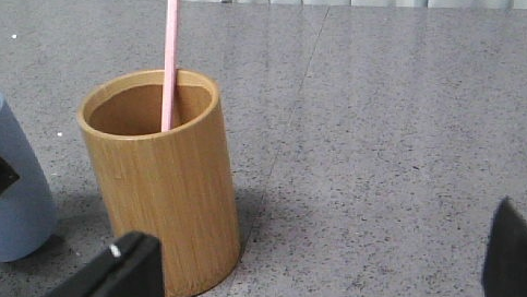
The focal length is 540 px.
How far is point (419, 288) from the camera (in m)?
0.356
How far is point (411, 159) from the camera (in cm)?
47.1
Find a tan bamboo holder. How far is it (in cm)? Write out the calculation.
Position in the image: (166, 187)
Edge pixels: (101, 194), (230, 173)
Size in pixels = sqrt((230 - 101)^2 + (194 - 173)^2) = 131 px
True size: about 7.7 cm
Depth = focal length * true size / size in pixels = 540 * 7.7 / 131 = 31.7 cm
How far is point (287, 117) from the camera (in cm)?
53.5
